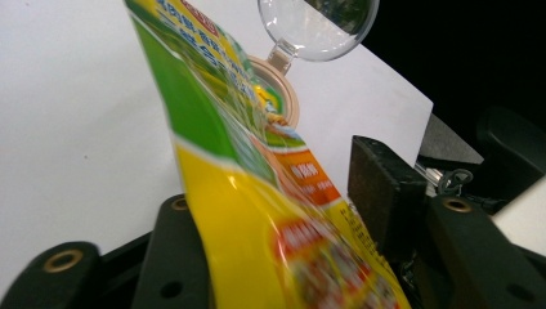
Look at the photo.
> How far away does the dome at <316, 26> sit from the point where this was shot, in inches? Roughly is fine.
8in
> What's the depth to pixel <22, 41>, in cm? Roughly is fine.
25cm
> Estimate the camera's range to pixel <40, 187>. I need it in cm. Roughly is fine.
20cm
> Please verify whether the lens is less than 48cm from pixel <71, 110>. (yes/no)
yes
